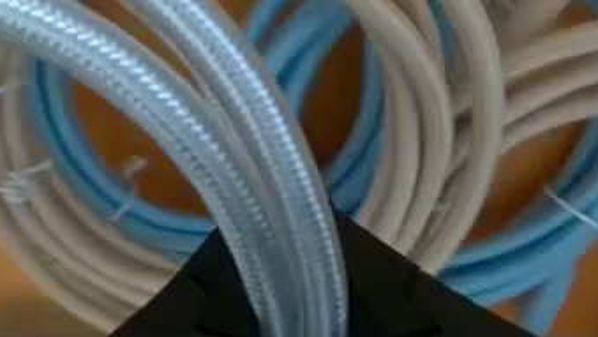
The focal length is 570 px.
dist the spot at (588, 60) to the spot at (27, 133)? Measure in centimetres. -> Best guess: 14.7 centimetres.
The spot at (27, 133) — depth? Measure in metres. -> Somewhere near 0.159 metres.
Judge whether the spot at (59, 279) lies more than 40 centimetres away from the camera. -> No
